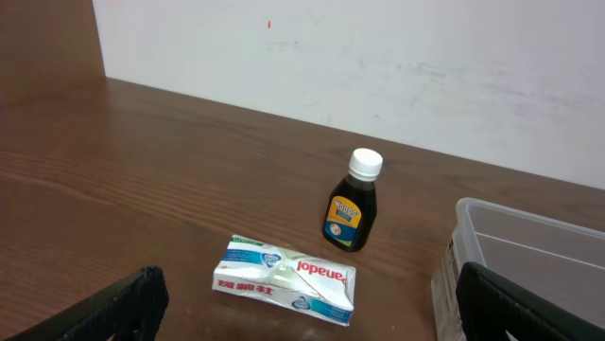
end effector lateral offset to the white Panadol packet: left by 1.5 centimetres
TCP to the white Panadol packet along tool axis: 12.2 centimetres
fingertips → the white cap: 20.6 centimetres
